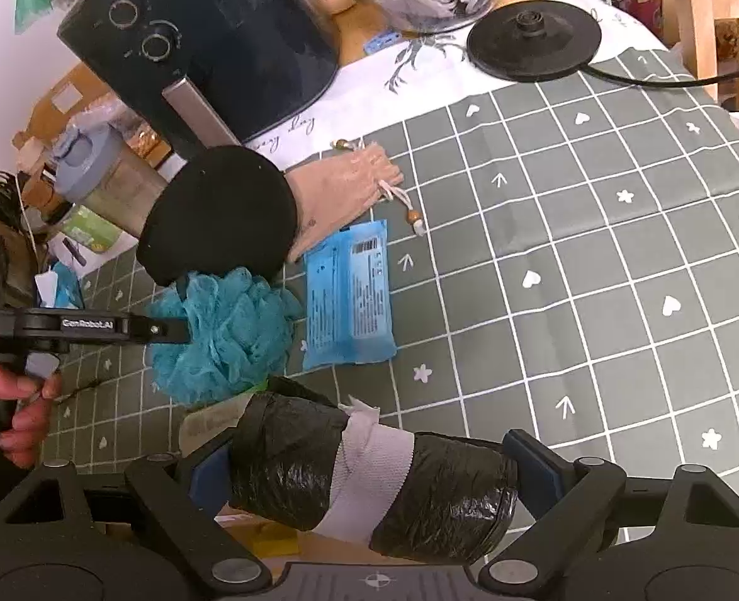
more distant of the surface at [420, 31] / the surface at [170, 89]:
The surface at [420, 31].
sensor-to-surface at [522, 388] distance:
311 mm.
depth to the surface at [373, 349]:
360 mm.
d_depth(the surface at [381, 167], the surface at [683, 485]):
351 mm.
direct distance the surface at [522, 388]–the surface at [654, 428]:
98 mm.
